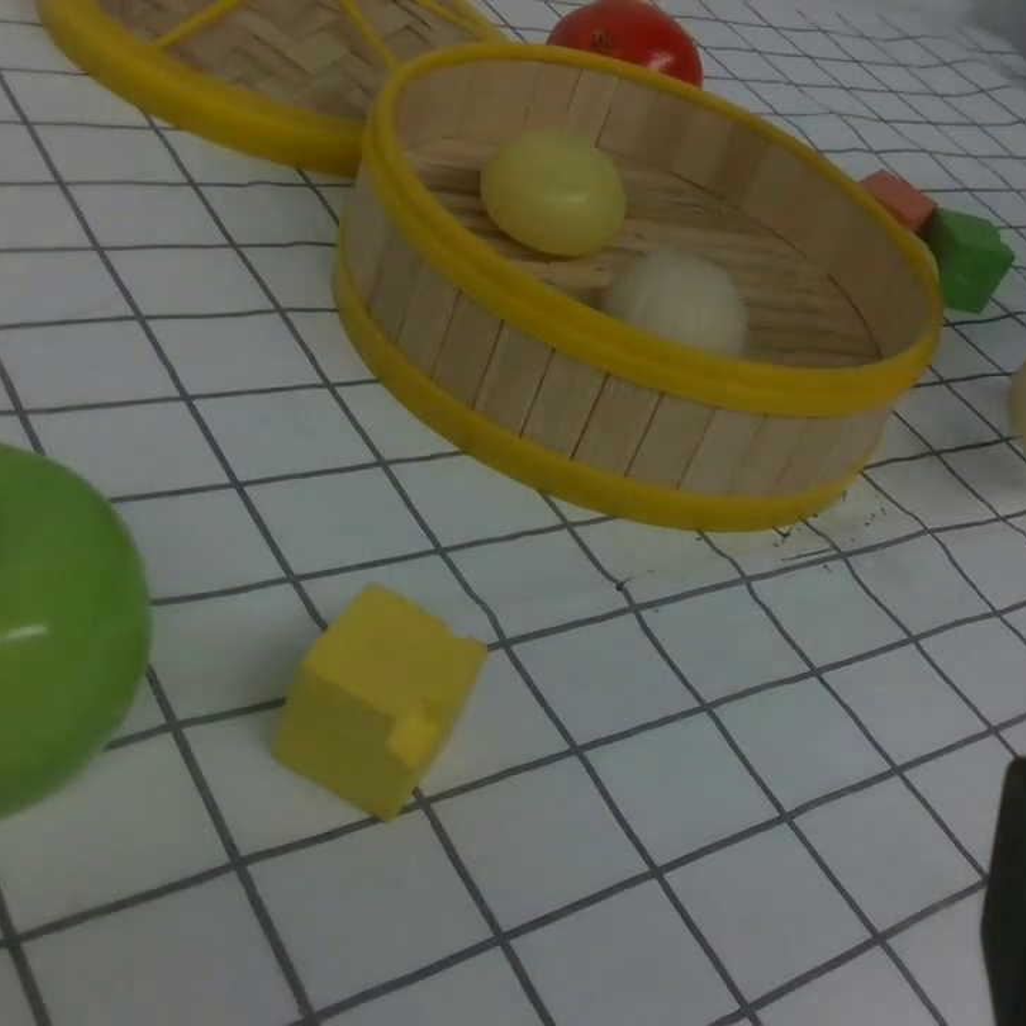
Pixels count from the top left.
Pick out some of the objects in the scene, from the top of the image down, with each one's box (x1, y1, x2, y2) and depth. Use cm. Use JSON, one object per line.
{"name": "round wooden basket", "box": [38, 0, 502, 175], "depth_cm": 51.8}
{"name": "round wooden basket", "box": [335, 44, 942, 530], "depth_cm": 40.0}
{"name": "red block", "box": [861, 170, 936, 234], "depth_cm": 62.0}
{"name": "green block", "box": [923, 208, 1013, 312], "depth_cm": 60.3}
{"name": "yellow block", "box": [274, 584, 487, 819], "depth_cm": 29.2}

